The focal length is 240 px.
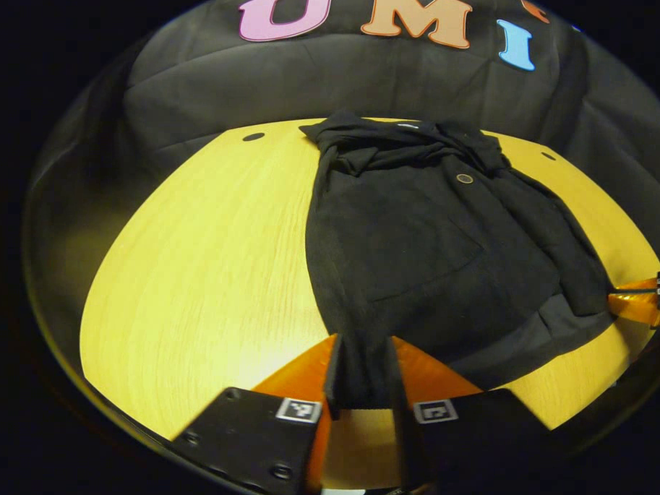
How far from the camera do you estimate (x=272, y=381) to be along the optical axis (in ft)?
0.27

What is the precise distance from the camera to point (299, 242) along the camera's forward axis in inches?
7.90

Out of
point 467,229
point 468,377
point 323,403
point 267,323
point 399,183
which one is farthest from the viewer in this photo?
point 399,183

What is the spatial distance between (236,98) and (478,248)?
2.383ft

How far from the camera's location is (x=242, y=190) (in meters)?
0.28

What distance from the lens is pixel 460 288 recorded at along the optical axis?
131mm

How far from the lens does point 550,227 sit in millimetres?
148

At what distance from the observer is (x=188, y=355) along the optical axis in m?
0.13

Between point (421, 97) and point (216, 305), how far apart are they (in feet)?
2.36

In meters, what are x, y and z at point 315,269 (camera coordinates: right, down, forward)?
(-0.011, 0.019, 0.168)

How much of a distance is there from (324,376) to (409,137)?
1.010 feet

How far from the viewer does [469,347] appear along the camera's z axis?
0.365 ft

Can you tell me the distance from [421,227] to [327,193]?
10.6 cm

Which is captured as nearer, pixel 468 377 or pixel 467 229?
pixel 468 377

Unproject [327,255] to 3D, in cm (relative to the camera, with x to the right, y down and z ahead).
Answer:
(-0.2, 0.7, 17.4)

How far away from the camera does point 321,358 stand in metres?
0.10

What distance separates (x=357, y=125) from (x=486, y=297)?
293 mm

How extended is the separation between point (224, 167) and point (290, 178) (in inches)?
6.26

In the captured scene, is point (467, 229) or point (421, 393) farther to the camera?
point (467, 229)

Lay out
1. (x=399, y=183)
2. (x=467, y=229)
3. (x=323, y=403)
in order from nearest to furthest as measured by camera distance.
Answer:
(x=323, y=403) → (x=467, y=229) → (x=399, y=183)

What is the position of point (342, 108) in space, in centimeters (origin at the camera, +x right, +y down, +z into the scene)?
(1.8, -45.5, 54.7)

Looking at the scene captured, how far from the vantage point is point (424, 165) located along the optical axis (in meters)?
0.26

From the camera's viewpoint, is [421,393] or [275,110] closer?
[421,393]
